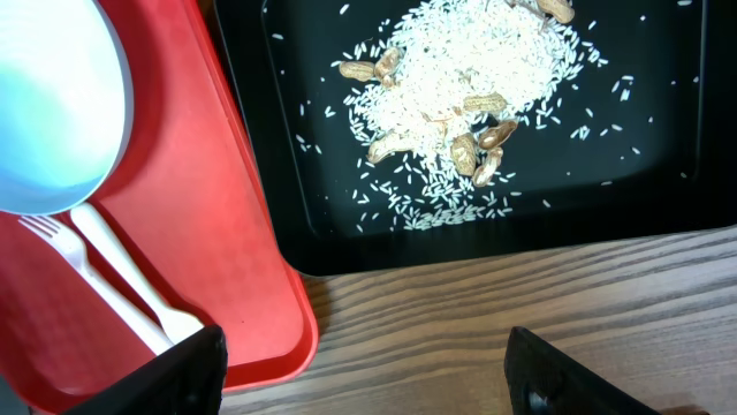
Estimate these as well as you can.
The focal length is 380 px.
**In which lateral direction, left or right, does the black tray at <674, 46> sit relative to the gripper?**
right

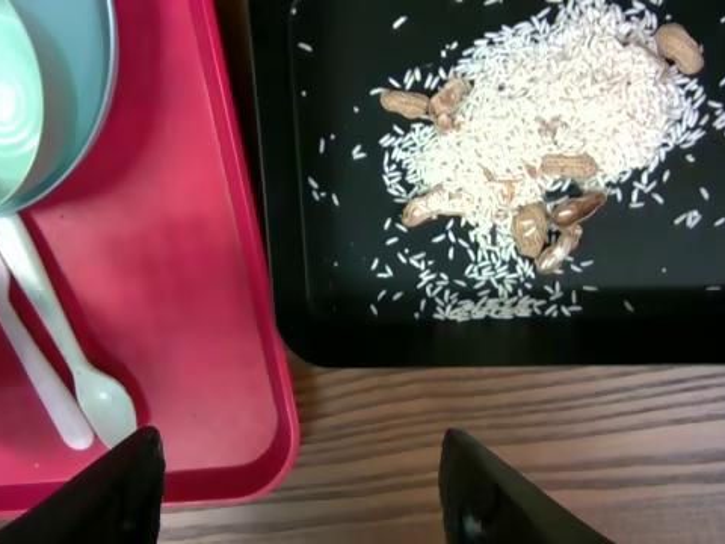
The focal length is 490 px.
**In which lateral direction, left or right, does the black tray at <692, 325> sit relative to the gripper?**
right

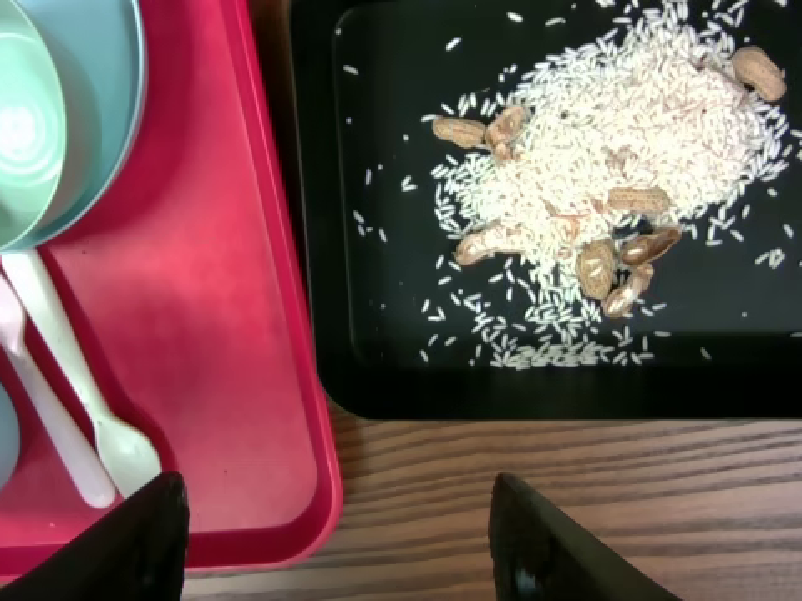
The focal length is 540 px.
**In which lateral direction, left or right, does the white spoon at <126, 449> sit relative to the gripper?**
left

